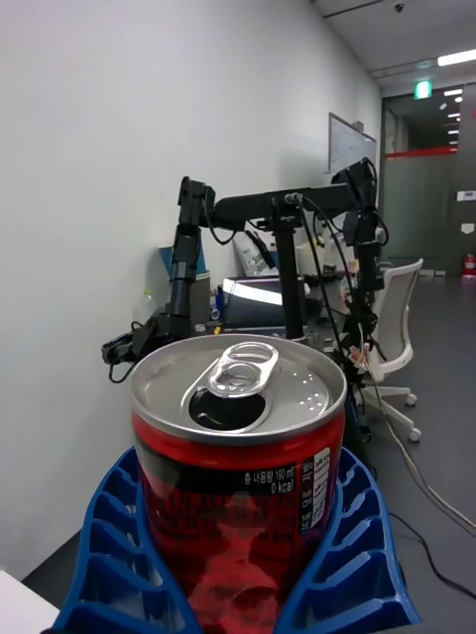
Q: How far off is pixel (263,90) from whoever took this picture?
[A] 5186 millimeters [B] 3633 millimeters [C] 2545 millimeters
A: C
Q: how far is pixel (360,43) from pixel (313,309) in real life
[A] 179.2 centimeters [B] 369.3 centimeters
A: B
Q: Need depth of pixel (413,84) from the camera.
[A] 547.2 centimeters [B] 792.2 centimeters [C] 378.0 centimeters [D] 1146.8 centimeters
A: A
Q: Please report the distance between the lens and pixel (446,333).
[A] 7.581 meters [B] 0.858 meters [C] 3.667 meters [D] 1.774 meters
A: C
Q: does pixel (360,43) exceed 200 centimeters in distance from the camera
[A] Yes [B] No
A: A
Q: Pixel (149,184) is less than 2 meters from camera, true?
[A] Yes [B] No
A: A
